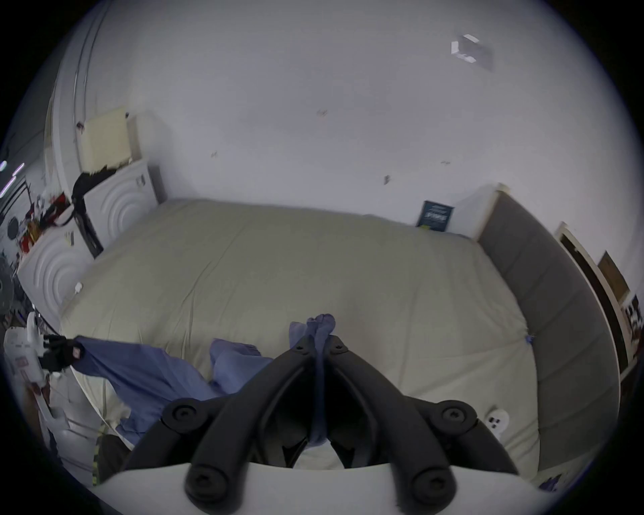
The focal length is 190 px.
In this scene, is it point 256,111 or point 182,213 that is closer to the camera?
point 256,111

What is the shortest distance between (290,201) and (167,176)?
42.80 inches

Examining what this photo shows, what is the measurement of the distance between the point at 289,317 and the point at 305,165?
75.3 centimetres

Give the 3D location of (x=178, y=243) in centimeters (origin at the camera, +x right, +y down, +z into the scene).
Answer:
(-63.6, -6.2, 68.8)

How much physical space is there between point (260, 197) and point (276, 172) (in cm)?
19.3

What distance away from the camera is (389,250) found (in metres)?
0.721

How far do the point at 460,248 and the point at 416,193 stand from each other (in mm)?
354

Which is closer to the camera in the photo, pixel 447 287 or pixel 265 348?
pixel 265 348

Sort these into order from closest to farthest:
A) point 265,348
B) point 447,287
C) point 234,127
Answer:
point 265,348, point 447,287, point 234,127

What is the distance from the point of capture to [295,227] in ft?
2.685

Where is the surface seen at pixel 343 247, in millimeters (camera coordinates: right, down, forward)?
(83, -39, 721)

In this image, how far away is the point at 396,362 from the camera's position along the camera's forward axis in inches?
15.33

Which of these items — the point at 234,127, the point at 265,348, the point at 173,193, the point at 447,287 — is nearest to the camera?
the point at 265,348

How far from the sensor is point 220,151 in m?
0.914

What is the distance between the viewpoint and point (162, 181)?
111.7 cm

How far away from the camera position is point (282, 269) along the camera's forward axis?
0.615m

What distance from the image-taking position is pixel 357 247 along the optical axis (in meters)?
0.728

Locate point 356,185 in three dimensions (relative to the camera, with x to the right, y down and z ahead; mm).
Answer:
(173, -367, 910)

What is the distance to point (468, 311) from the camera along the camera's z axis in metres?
0.481

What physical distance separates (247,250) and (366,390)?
2.266ft

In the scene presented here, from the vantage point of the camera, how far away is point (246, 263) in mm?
628

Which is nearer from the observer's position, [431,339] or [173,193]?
[431,339]

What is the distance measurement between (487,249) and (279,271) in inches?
37.35
